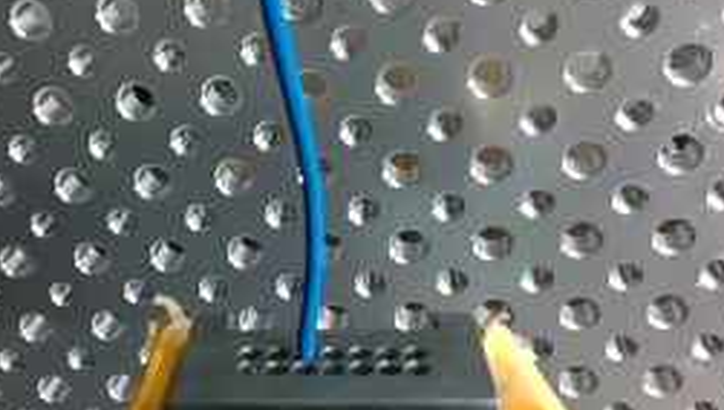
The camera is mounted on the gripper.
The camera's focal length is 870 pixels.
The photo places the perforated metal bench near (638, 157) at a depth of 0.196 meters.
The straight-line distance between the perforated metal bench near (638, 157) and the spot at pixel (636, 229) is 0.018 meters.
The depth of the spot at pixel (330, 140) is 0.199 meters.
